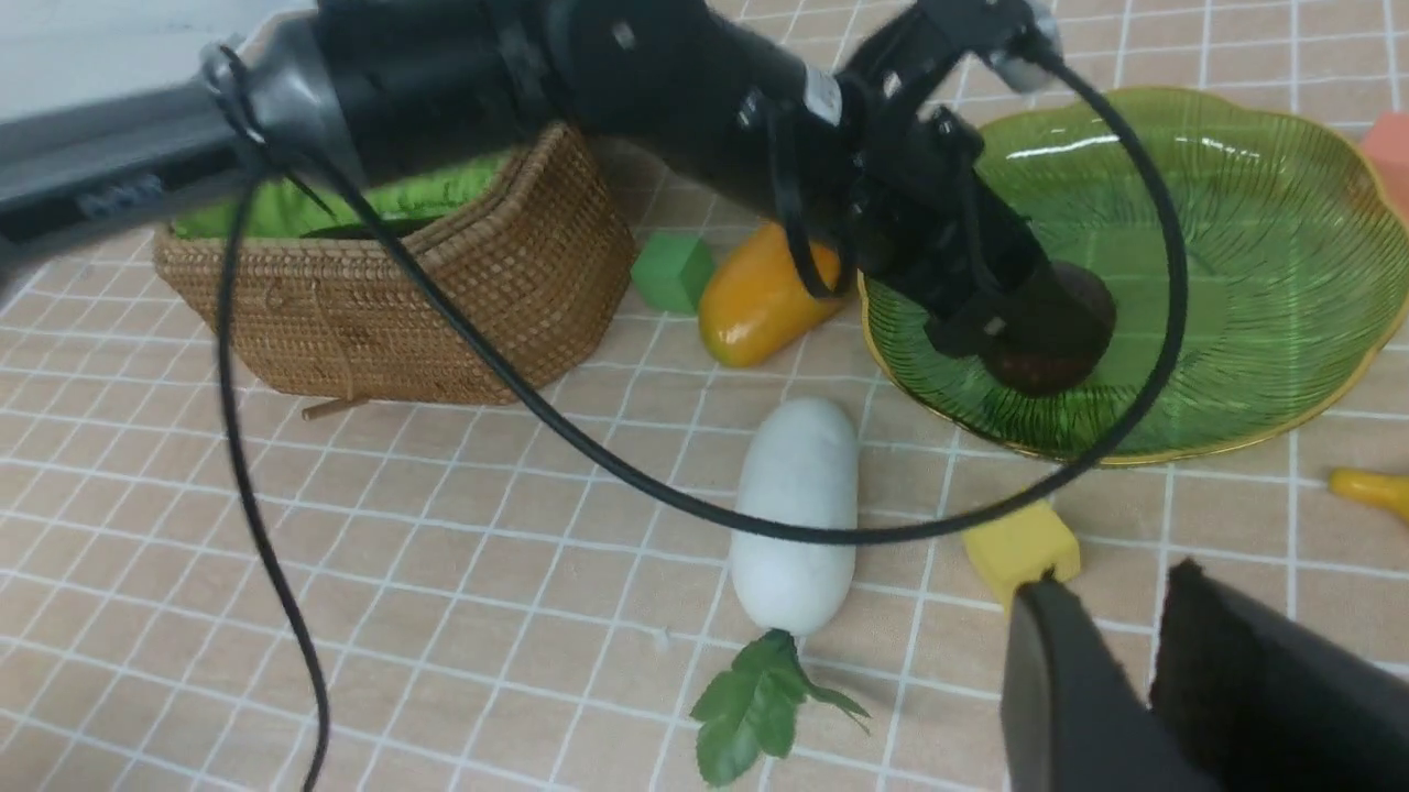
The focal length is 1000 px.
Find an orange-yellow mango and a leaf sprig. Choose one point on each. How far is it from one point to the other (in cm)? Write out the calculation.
Orange-yellow mango: at (760, 298), depth ≈ 52.9 cm
Leaf sprig: at (760, 705), depth ≈ 41.9 cm
Offset in the image plane ≈ 18.4 cm
Depth offset = 52.9 − 41.9 = 11.0 cm
Straight-line distance = √(offset in the image plane² + depth offset²) = √(18.4² + 11.0²) = 21.4 cm
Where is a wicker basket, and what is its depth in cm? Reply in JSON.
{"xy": [495, 285], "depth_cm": 53.6}
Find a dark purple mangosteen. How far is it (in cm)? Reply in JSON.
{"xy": [1046, 373], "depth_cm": 45.5}
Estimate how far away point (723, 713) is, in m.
0.418
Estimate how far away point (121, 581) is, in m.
0.609
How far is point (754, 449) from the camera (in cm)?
47.3
